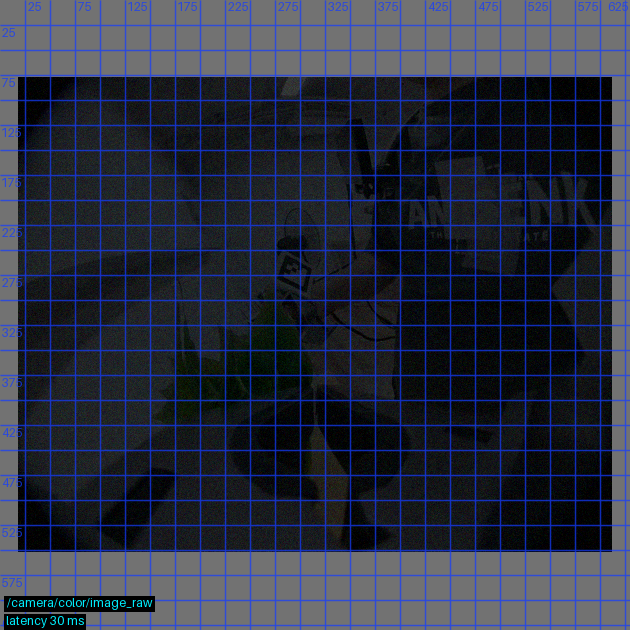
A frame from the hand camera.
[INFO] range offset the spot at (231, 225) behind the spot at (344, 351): 44 cm
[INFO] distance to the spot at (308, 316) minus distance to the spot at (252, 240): -189 cm
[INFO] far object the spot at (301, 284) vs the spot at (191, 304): the spot at (191, 304)
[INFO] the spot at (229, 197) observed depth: 172 cm
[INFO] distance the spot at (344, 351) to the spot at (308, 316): 134 cm
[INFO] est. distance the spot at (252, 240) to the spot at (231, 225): 42 cm
